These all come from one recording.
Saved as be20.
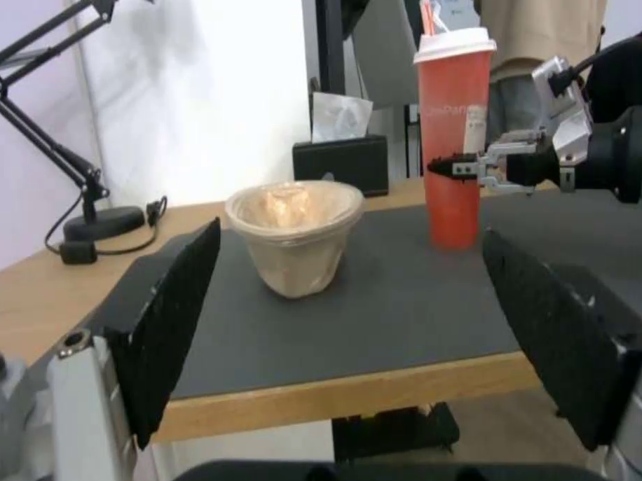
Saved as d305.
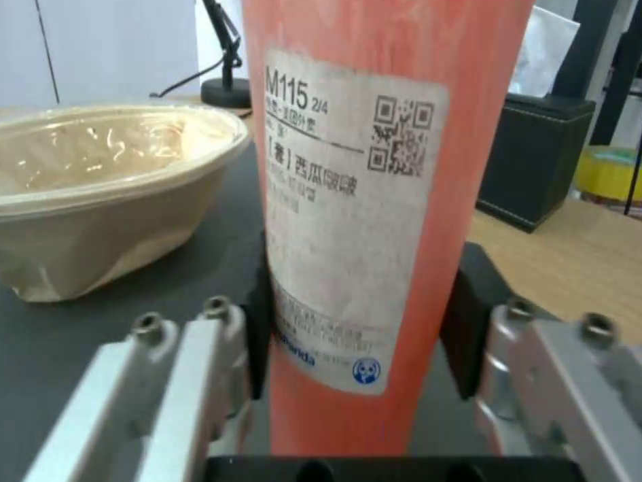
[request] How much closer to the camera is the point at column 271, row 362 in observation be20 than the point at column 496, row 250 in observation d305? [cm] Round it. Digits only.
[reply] 6
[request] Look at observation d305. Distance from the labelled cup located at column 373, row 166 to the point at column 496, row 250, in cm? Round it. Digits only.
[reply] 31
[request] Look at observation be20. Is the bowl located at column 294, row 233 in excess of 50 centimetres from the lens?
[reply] no
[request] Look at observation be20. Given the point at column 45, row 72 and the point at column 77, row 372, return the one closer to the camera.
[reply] point at column 77, row 372
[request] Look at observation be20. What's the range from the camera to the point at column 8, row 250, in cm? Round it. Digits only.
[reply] 86
